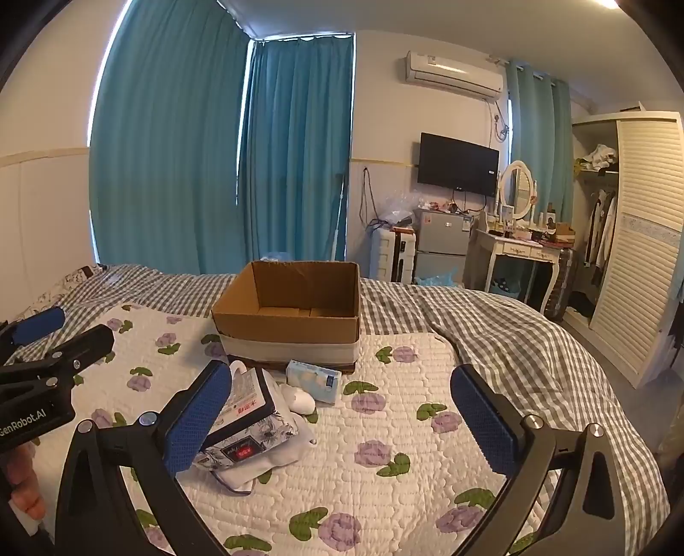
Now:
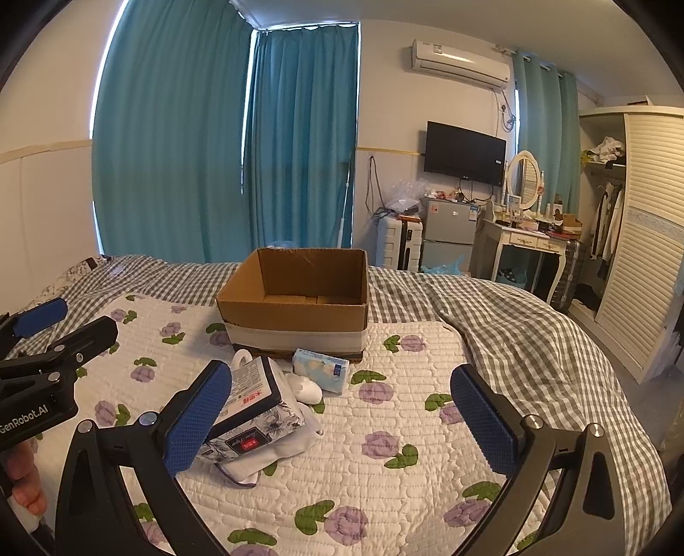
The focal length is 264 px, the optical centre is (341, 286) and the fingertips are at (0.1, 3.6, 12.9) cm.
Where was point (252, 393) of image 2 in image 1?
[247, 403]
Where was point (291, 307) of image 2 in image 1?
[284, 319]
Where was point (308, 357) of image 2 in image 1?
[301, 369]
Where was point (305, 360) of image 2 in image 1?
[298, 371]
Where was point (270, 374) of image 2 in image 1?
[264, 385]
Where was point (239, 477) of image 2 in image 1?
[234, 485]
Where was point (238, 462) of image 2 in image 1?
[233, 470]
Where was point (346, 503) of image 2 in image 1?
[339, 510]
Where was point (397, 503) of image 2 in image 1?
[390, 510]
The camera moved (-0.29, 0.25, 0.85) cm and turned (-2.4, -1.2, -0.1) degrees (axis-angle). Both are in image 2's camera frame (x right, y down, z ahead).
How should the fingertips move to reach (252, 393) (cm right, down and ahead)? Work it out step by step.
Same point in image 1: (247, 403)
Lens distortion: too large to triangulate
Depth by eye: about 22.0 cm
Right of the camera: about -8.2 cm
Down from the camera: about 9.9 cm
From the fingertips = (right, down, depth) - fingertips = (-8.2, 9.9, 22.0) - (0.1, 3.6, 12.9) = (-8.3, 6.3, 9.1) cm
Between the fingers? no
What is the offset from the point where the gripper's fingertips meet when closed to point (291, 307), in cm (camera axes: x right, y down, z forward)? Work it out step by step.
Same point in image 1: (284, 319)
Lens distortion: small
With the camera's turn undone = (284, 319) rotated by (2.4, 1.2, 0.1) degrees = (290, 308)
Parallax in x = 290 - 291 = -1 px, too small to triangulate
Depth by eye: about 34.7 cm
Right of the camera = (x - centre x) * depth / focal length = (291 - 341) * 34.7 / 264 = -6.6 cm
Down from the camera = (y - centre y) * depth / focal length = (307 - 286) * 34.7 / 264 = 2.8 cm
From the fingertips = (right, down, depth) - fingertips = (-6.6, 2.8, 34.7) - (0.1, 3.6, 12.9) = (-6.7, -0.8, 21.8) cm
Between the fingers? no
